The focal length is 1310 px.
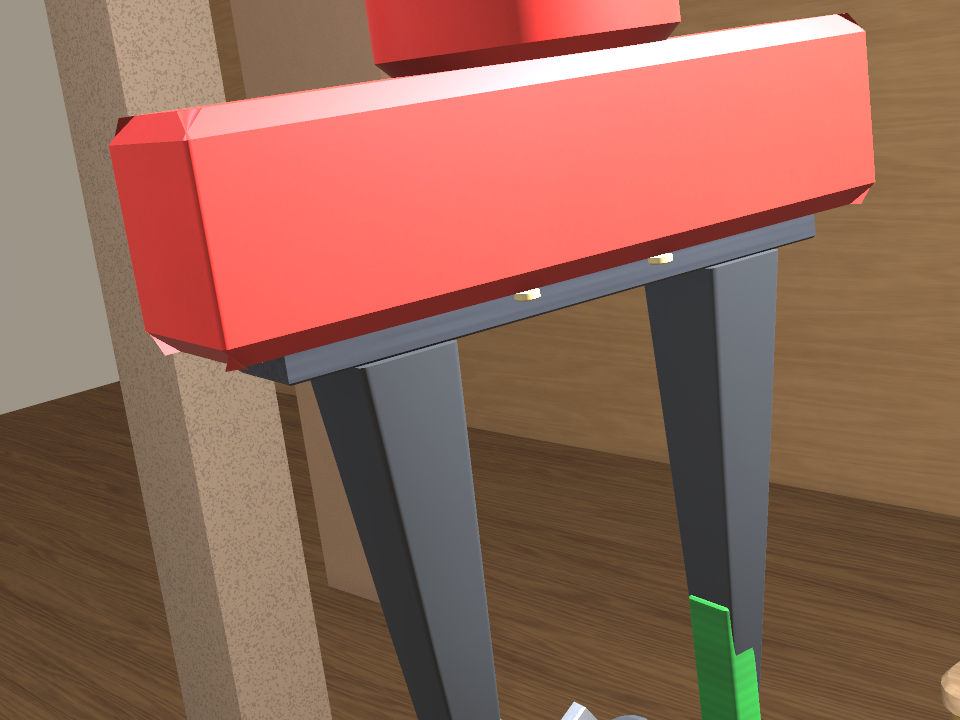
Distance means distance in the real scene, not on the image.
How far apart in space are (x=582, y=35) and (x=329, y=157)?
5.0 centimetres

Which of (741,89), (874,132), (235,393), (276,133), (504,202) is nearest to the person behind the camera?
(276,133)

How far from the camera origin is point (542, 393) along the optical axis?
3678 mm

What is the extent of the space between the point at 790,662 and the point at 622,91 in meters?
2.136

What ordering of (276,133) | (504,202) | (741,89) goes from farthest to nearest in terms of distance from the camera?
(741,89) > (504,202) > (276,133)

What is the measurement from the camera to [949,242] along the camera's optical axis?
263.6 cm

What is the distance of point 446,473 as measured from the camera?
24.1 centimetres

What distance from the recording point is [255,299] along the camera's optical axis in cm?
20.8

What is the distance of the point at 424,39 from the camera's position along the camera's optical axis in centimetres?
23.1

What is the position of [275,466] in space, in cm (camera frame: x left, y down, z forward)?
(28.3, 14.7, 181.3)

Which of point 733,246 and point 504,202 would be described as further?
point 733,246

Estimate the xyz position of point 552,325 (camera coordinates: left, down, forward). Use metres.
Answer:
(-0.198, -0.094, 3.578)

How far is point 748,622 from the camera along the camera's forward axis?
299 mm

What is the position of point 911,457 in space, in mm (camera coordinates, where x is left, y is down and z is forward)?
(-931, 210, 2826)

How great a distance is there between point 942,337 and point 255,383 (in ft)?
5.118

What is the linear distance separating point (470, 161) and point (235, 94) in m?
4.433

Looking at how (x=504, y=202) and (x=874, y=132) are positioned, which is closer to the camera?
(x=504, y=202)

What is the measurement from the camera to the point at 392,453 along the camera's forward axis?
0.234 m

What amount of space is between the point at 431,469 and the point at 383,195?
0.052 metres

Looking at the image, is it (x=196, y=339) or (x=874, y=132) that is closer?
(x=196, y=339)

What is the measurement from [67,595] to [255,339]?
118.39 inches

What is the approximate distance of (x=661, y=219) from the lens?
256mm

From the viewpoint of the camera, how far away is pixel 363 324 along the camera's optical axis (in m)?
0.222
